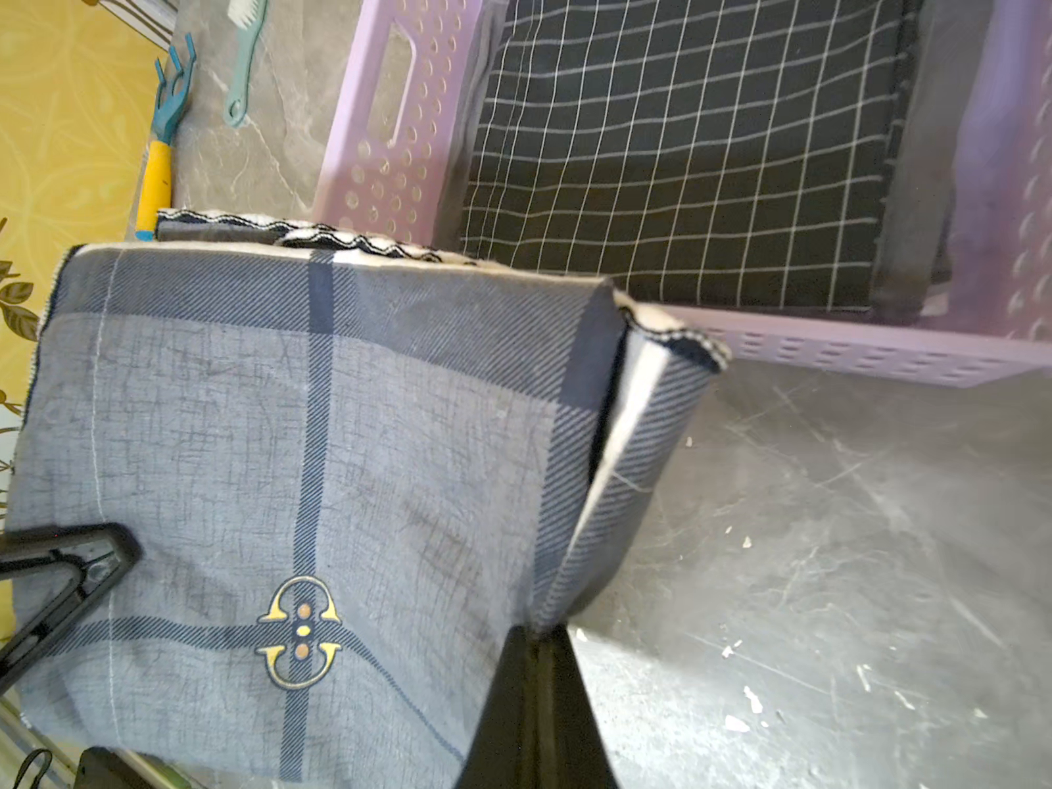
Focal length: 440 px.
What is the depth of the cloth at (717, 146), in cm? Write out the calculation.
Physical size: about 22.4 cm
Edge pixels: (479, 130), (886, 158)
Size in the image = sqrt((886 - 479)^2 + (158 - 130)^2) = 408 px
Depth = focal length * physical size / size in the image = 440 * 22.4 / 408 = 24.2 cm
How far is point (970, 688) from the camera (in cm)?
18.2
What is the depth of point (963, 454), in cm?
19.3
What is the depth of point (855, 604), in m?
0.201
